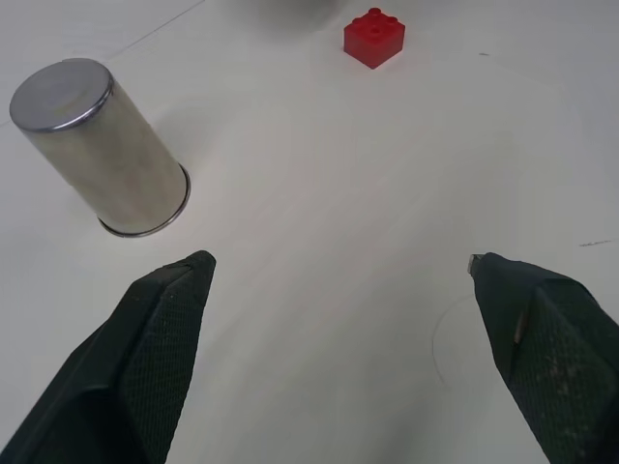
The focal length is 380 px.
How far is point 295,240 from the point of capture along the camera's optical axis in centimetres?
21.7

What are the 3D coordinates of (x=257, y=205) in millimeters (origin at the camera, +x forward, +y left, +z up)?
(232, 32, 17)

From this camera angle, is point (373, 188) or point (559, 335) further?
point (373, 188)

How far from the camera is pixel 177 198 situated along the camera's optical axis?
0.229m

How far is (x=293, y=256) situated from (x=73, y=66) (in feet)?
0.460

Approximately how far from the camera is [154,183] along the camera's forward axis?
8.18 inches

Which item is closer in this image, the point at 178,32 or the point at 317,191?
the point at 317,191

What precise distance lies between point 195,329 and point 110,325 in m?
0.025

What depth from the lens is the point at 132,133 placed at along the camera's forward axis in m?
0.185

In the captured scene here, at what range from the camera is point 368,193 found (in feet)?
0.740

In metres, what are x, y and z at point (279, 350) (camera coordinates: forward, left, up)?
(0.184, 0.015, -0.057)

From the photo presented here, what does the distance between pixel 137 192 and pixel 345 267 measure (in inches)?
4.66

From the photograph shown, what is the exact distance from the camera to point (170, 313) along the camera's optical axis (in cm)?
7.3

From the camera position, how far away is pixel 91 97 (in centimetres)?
16.6

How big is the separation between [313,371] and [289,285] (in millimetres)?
47

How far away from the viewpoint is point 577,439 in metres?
0.062

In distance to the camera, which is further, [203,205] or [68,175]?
[203,205]

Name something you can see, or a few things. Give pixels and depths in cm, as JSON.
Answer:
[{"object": "block", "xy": [374, 40], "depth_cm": 26.1}]
